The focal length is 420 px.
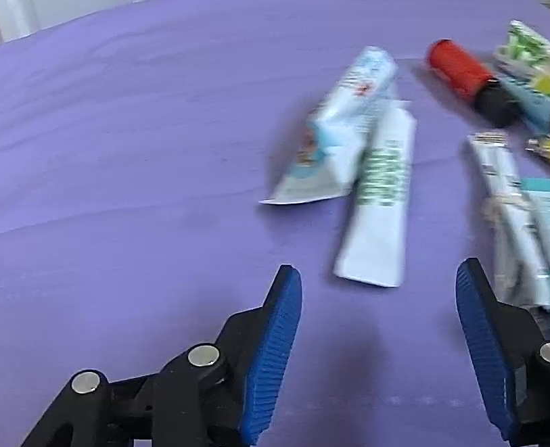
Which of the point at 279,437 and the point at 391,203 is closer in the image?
the point at 279,437

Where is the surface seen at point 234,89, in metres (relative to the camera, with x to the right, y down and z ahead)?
(-0.028, -0.083, 0.255)

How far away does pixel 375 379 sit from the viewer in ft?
0.433

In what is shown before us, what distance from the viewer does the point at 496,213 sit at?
15.6 centimetres

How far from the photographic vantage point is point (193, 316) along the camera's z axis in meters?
0.159

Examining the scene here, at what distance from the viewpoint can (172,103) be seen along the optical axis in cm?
25.5

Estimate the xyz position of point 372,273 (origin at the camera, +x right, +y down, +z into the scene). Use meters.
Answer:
(0.036, 0.019, 0.153)

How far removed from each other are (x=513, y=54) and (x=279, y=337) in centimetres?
23.5

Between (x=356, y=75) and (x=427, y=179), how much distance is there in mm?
61

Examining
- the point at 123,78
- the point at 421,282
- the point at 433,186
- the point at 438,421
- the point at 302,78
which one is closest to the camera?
the point at 438,421

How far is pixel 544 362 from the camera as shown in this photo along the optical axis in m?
0.067

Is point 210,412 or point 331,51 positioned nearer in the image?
point 210,412

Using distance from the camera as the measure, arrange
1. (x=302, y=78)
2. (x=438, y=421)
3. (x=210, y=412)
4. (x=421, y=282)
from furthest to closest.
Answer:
(x=302, y=78) > (x=421, y=282) > (x=438, y=421) > (x=210, y=412)

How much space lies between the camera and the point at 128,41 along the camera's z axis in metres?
0.329

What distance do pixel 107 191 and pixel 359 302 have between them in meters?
0.142

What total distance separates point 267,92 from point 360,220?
122 mm

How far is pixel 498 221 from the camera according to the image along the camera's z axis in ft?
0.508

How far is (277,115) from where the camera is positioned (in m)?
0.231

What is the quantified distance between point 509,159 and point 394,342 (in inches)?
4.24

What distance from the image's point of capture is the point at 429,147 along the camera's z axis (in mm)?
198

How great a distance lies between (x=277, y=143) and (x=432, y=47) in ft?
0.389

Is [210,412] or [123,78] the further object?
[123,78]

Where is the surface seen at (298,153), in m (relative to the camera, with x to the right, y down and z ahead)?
(0.012, -0.035, 0.206)
